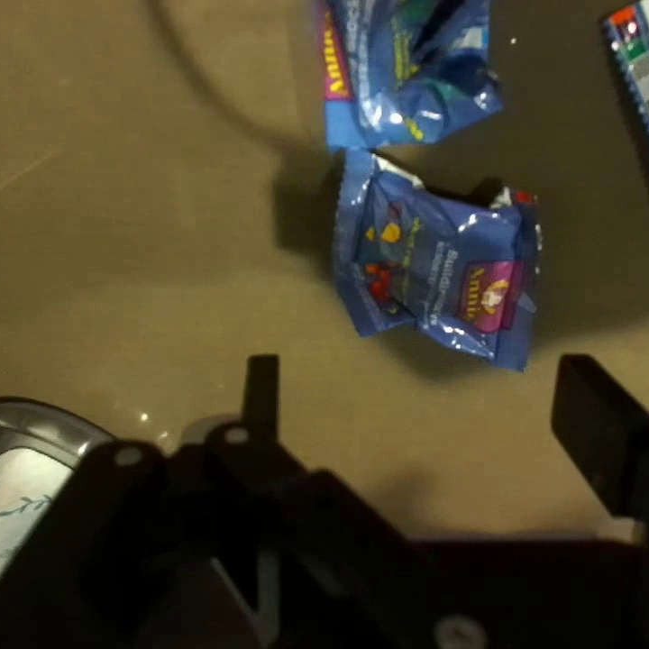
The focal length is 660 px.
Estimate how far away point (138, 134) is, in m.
0.25
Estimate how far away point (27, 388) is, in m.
0.41
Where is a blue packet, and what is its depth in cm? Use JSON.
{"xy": [434, 255], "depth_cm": 21.6}
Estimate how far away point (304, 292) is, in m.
0.27
